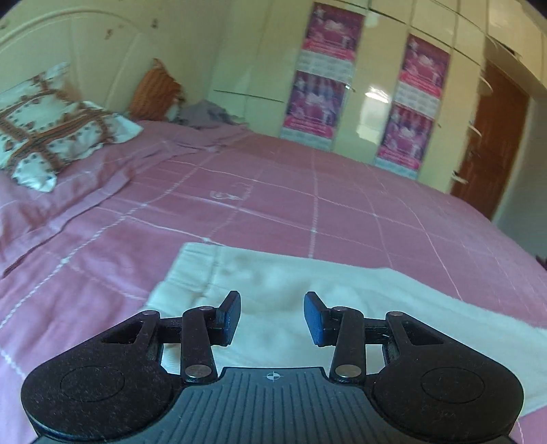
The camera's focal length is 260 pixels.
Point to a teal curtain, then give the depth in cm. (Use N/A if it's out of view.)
N/A

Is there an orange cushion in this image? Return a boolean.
true

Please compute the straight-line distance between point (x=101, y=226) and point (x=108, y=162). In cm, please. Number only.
22.7

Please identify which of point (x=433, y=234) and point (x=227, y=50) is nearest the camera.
point (x=433, y=234)

